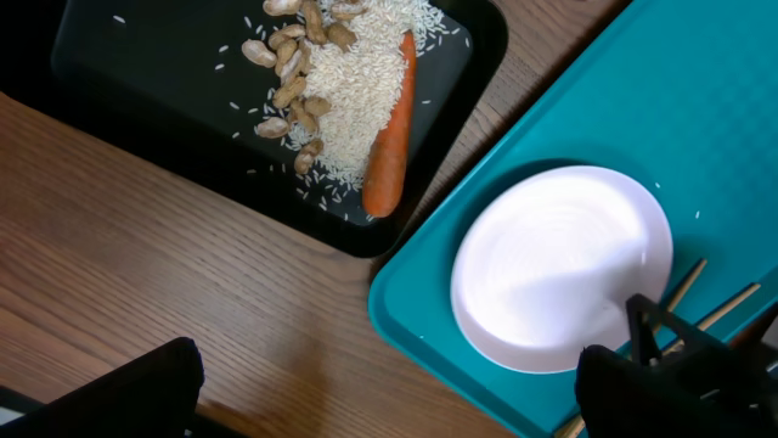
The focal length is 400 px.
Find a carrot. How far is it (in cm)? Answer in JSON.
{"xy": [384, 175], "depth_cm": 27.8}
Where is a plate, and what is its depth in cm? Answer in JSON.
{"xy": [565, 250], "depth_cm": 33.2}
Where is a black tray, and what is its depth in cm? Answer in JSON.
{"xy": [119, 78], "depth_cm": 26.4}
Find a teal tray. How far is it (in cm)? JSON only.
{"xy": [658, 110], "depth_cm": 30.6}
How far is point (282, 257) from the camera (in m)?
0.319
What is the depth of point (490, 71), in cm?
25.4
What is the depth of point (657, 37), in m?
0.289
